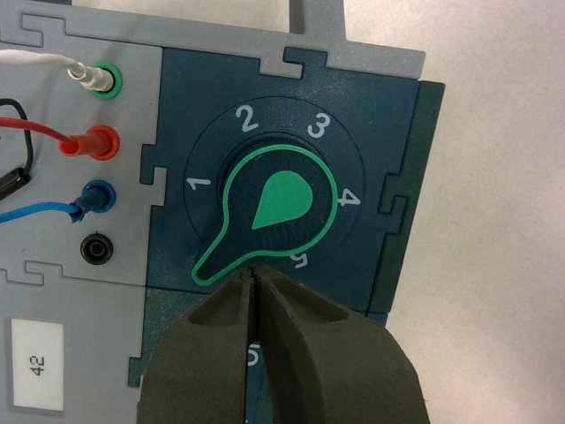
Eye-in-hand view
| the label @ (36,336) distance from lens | 17.7 centimetres |
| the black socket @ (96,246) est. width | 1.3 centimetres |
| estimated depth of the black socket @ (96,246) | 16.4 centimetres |
